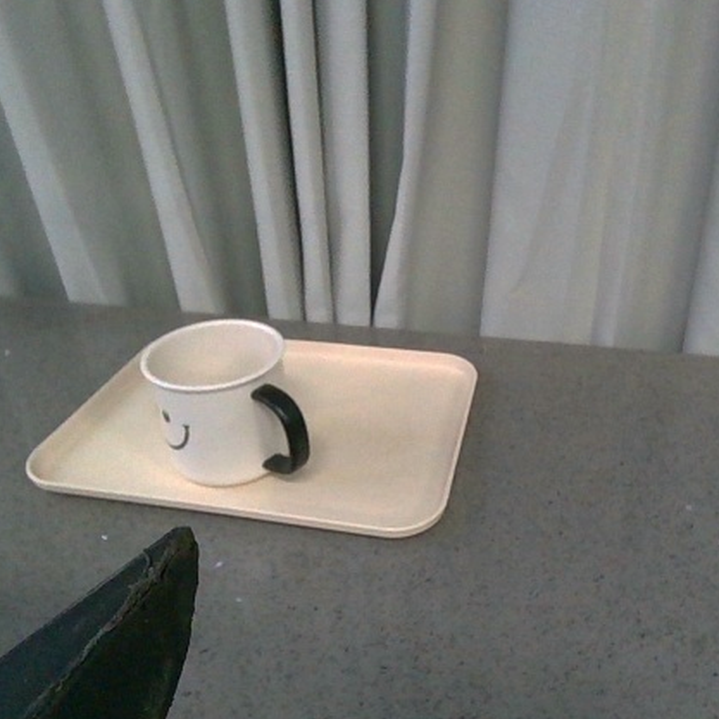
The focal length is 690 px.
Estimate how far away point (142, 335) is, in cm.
68.7
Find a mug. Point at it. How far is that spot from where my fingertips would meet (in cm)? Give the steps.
Where the fingertips would meet: pixel (480, 552), depth ≈ 10.0 cm
Mug: pixel (212, 371), depth ≈ 50.2 cm
Forward = object depth - fingertip depth = 50.2 - 10.0 = 40.2 cm
Right of the fingertips ≈ -16.4 cm
Down from the fingertips ≈ -4.2 cm
Straight-line distance = √(forward² + right² + down²) = √(40.2² + (-16.4)² + (-4.2)²) = 43.6 cm
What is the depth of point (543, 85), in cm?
52.3
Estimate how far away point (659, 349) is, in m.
0.671
